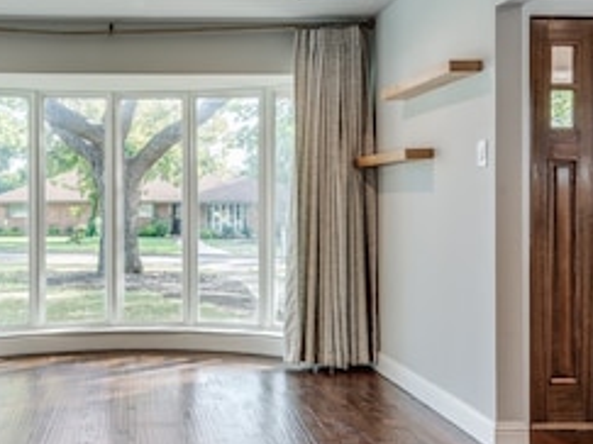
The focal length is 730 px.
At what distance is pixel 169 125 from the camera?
5.78 meters

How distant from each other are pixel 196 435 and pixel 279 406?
2.49ft

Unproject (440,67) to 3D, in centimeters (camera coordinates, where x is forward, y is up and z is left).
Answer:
(395, 80, -70)

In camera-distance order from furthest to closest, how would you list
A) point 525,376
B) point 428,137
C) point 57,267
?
1. point 57,267
2. point 428,137
3. point 525,376

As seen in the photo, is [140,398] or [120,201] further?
[120,201]

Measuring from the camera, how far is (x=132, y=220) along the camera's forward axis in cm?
572

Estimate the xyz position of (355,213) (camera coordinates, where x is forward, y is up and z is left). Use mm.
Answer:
(5389, 64, -378)

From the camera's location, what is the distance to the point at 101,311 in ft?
18.6

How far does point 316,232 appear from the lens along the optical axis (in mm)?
5320

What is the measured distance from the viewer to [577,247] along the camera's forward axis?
419cm

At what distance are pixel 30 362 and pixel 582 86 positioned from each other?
4013mm

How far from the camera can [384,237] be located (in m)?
5.32

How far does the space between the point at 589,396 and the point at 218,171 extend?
9.74 ft

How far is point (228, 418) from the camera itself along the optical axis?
4101 millimetres

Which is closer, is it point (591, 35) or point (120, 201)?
point (591, 35)

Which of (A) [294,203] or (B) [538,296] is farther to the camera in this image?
(A) [294,203]

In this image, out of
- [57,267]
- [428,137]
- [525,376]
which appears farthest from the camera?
[57,267]

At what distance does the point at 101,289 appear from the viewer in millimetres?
5682

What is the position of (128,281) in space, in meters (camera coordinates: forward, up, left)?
(5.72, -0.48, 1.36)

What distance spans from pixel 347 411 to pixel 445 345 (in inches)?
26.3

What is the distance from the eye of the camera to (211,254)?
5.82 metres

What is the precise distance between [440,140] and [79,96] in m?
2.84

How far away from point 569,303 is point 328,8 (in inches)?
94.2
